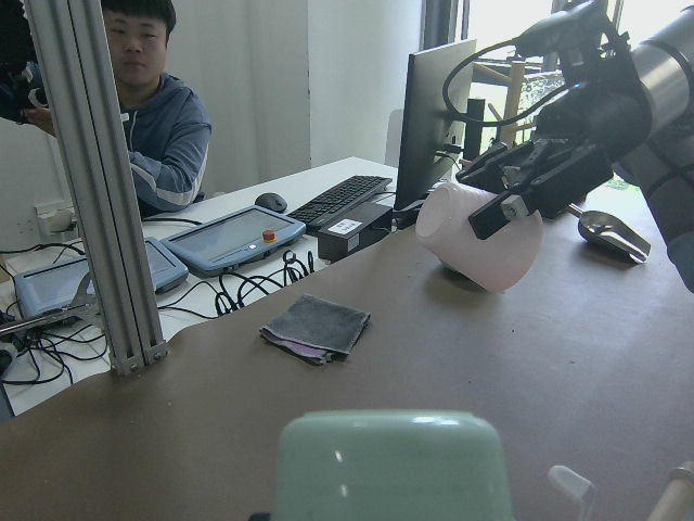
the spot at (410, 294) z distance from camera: 84 cm.
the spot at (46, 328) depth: 91 cm.
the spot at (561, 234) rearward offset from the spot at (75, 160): 54 cm.
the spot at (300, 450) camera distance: 11 cm.
